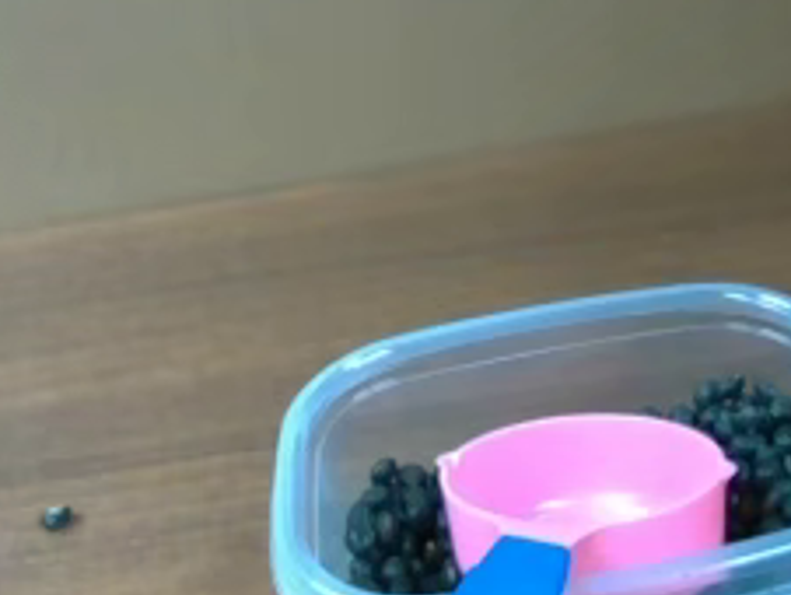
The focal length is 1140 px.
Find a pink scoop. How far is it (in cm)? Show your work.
Location: (600, 484)
Endpoints: (451, 520), (729, 465)
Apparent size = √((729 − 451)² + (520 − 465)²) = 283 px
True size ≈ 7.1 cm
Depth = focal length × true size / apparent size = 1140 × 7.1 / 283 = 28.6 cm
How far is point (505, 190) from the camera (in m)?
0.596
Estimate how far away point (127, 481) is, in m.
0.416
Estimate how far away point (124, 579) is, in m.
0.371
